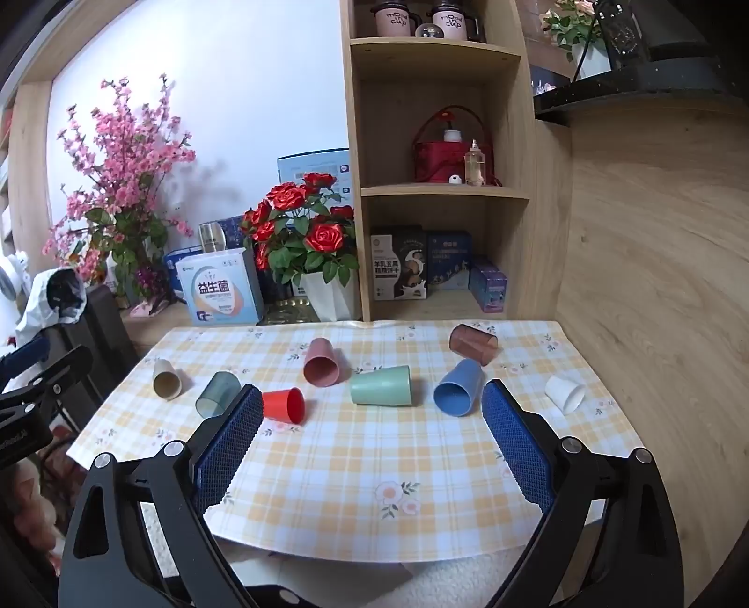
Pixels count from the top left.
- If a cloth were dragged sideways across the view toward the left, which would be the final one it met, the red cup at (284, 406) or the blue cup at (453, 401)?
A. the blue cup
B. the red cup
- B
- Cropping steadily from the left border, which object starts losing pixels first: the red cup at (284, 406) or the blue cup at (453, 401)?
A. the blue cup
B. the red cup
- B
- Of the green cup at (380, 387) or the white cup at (565, 393), which would a left-moving sweep hit last?
A. the green cup
B. the white cup
- A
